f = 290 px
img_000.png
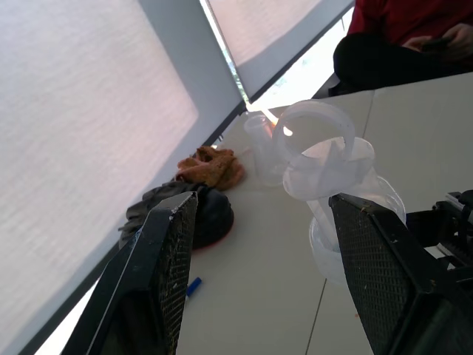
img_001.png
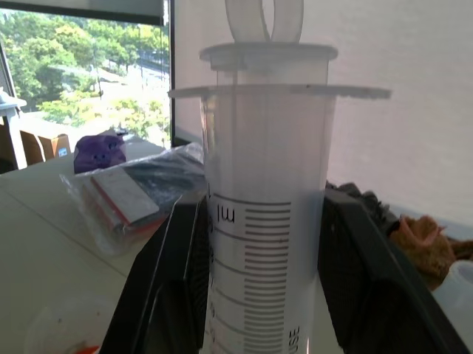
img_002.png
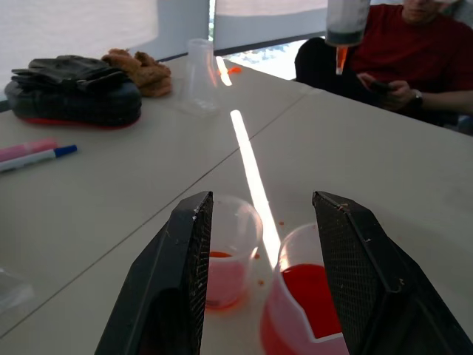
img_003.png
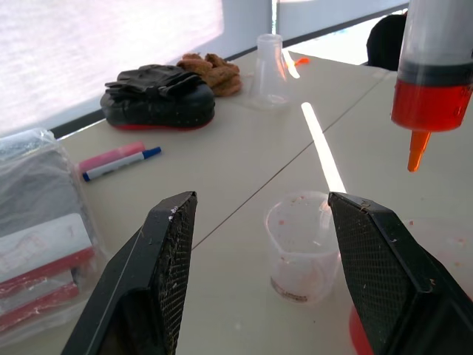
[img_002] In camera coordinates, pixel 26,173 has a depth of 40.6 centimetres.
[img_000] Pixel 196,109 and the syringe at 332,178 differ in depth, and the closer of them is the syringe at 332,178.
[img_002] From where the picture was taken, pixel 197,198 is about 9.2 centimetres away.
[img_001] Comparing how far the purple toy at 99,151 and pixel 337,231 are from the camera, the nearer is pixel 337,231.
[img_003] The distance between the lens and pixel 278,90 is 59.0 centimetres.
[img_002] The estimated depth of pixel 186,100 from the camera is 58.5 centimetres.
